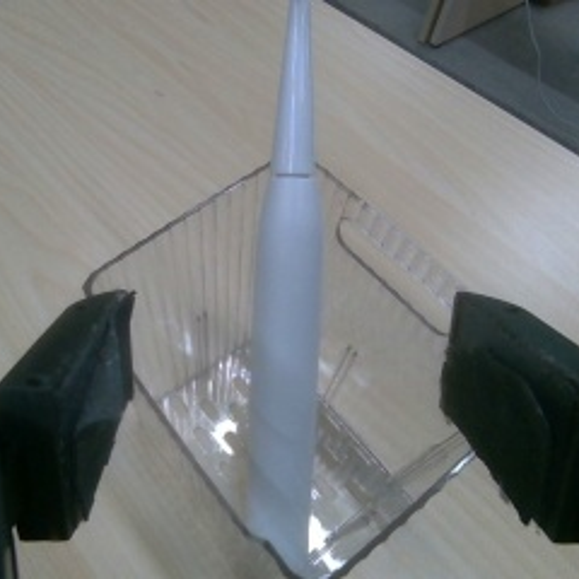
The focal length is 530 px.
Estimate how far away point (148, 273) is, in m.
0.183
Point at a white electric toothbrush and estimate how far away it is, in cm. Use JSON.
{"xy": [288, 254], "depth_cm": 16.7}
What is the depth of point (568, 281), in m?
0.313
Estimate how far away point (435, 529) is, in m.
0.228
